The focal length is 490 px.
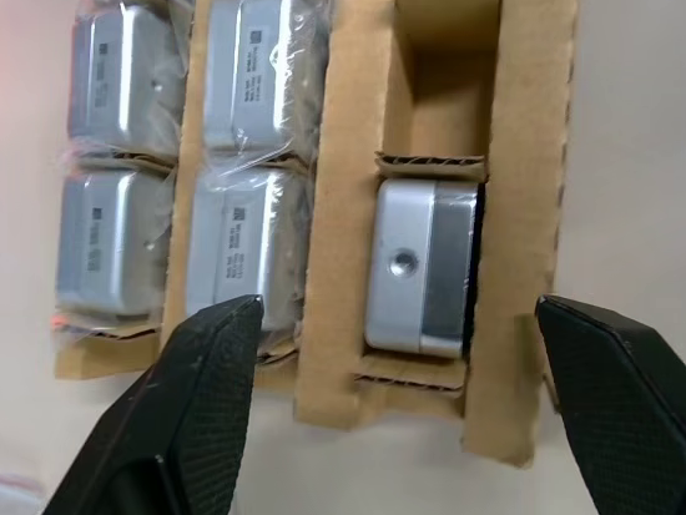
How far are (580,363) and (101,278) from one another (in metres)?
0.116

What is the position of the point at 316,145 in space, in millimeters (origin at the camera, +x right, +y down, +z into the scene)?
(-7, -28, 124)

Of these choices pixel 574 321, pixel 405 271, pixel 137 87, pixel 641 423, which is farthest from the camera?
pixel 137 87

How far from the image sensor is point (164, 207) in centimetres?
13.8

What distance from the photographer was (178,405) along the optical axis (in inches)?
2.48

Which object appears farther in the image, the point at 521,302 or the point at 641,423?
the point at 521,302

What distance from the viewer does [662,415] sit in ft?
0.198

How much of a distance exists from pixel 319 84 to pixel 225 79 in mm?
23

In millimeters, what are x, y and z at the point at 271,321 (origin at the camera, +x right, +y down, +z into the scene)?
(-17, 15, 116)

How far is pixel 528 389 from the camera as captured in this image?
105 mm

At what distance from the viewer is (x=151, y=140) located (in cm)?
13.7

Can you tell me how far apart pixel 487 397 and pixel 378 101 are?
0.242ft

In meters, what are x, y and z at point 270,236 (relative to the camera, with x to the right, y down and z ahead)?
(-0.017, -0.005, 0.116)

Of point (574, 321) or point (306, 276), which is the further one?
point (306, 276)

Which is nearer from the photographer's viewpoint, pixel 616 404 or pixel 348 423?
pixel 616 404

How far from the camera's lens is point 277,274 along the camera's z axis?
0.117 meters

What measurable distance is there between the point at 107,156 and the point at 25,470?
141 mm

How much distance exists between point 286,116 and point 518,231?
0.060 metres

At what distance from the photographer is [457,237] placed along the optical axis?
0.104 metres

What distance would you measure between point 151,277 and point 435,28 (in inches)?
4.03

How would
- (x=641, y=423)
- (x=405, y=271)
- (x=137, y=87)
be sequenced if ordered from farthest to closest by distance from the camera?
(x=137, y=87) → (x=405, y=271) → (x=641, y=423)

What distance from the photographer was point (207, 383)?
70mm

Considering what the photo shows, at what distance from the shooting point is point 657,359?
0.068 metres
